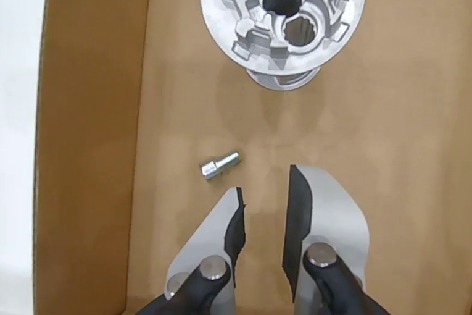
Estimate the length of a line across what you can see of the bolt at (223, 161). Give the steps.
Physical size ≈ 2.3 cm
Edges: (201, 173), (239, 154)
Size in pixels = √((239 - 201)² + (173 - 154)²) = 42 px
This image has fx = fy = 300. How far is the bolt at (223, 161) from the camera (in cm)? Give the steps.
Distance from the camera = focal length × physical size / size in pixels = 300 × 2.3 / 42 = 16.4 cm
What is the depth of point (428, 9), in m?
0.165
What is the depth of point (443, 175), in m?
0.174
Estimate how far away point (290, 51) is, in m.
0.106
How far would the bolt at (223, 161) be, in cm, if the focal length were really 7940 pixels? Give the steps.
Distance from the camera = focal length × physical size / size in pixels = 7940 × 2.3 / 42 = 434.8 cm
